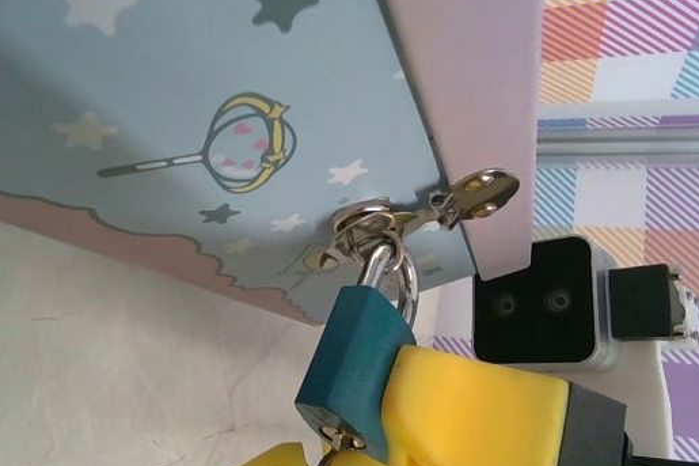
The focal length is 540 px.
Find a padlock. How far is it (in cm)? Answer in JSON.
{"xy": [359, 359], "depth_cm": 8.8}
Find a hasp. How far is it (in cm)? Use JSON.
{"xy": [368, 223], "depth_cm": 10.3}
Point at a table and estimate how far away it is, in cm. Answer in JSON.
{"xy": [26, 359], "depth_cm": 13.6}
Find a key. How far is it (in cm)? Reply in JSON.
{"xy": [333, 435], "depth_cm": 9.1}
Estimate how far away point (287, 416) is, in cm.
28.8
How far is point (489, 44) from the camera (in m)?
0.063
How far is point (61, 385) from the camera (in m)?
0.147
